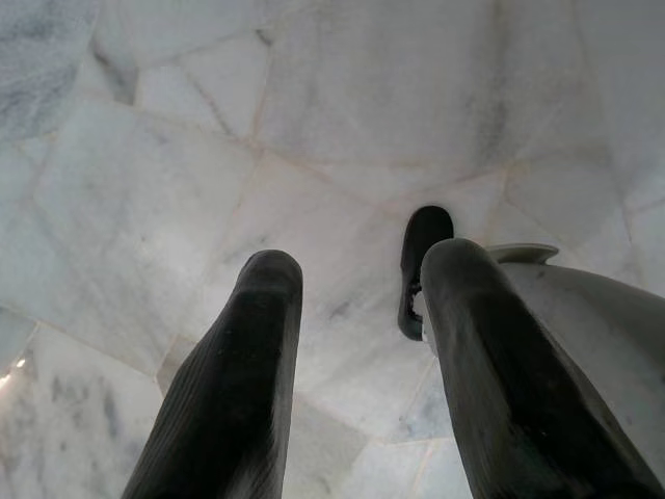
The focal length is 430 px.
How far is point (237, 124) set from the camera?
0.642 m

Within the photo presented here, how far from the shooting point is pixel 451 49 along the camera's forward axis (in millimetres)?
606

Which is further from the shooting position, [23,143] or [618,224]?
[23,143]

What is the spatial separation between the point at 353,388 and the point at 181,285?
1.035 feet

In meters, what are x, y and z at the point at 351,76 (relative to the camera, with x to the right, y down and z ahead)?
(0.022, -0.253, 0.621)

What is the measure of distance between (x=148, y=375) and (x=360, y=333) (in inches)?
13.94

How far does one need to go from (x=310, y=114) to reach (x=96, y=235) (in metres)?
0.395

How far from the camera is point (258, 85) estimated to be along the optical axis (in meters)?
0.634

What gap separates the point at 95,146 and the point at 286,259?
0.699 m

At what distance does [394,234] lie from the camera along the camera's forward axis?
632 millimetres

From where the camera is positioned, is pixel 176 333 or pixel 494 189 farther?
pixel 176 333

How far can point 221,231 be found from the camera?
65.8cm

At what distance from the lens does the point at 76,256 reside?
0.686 meters

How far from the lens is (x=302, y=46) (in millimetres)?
623

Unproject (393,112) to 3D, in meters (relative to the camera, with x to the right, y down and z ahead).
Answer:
(0.083, -0.199, 0.619)

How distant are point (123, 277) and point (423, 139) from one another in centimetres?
51.7

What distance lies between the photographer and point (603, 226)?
609 mm

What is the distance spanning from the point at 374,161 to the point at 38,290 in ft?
1.925

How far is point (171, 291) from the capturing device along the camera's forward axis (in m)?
0.674

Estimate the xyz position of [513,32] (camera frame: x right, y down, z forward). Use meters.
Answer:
(0.252, -0.307, 0.599)

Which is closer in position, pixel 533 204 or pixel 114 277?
pixel 533 204
